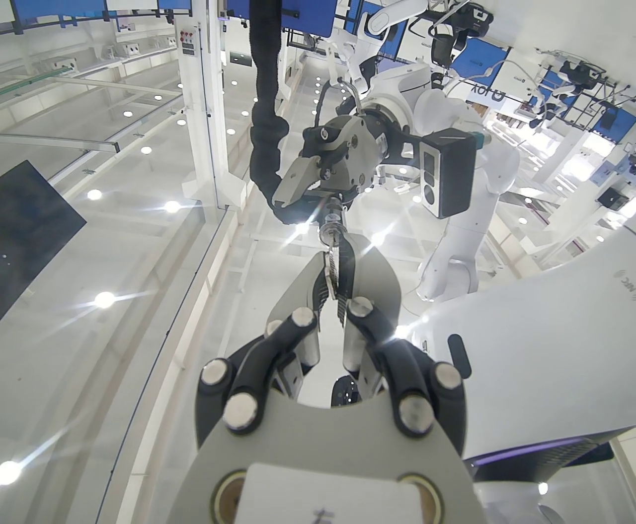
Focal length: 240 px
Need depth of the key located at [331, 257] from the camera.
Approximately 12 cm.
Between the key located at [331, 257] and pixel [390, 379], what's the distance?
Estimated: 7 cm.
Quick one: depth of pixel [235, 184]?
Around 457 cm.
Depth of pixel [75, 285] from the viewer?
Pixel [75, 285] sits about 279 cm away.
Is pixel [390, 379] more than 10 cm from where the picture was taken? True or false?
False.
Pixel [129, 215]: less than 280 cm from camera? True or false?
False.
